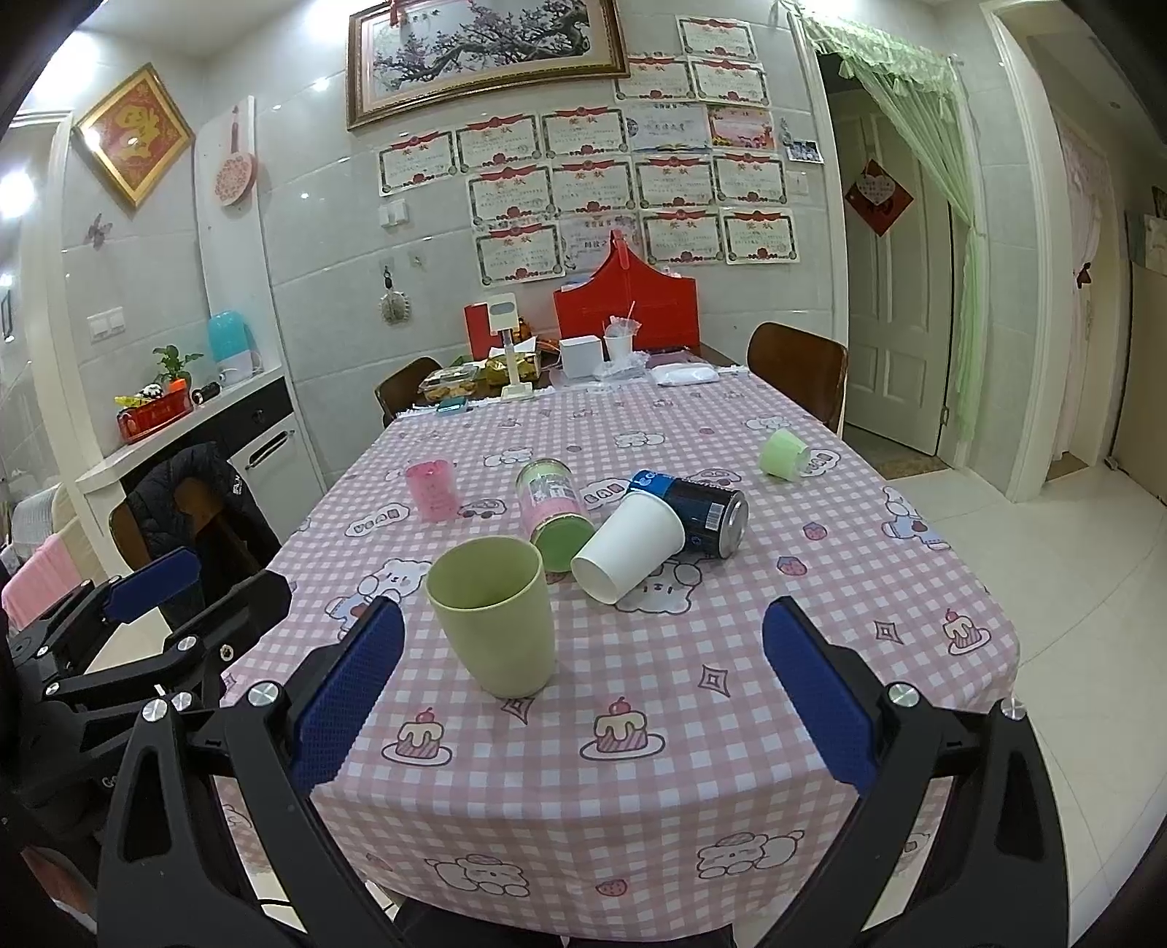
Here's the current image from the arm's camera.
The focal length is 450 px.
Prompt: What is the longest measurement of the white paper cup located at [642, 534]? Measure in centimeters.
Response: 10.5 centimeters

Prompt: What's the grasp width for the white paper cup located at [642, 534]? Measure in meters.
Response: 0.059 meters

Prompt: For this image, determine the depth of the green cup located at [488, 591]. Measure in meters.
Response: 0.326 meters

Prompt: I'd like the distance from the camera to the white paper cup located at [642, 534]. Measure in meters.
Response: 0.384 meters

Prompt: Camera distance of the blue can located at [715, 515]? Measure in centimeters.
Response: 39.2 centimeters

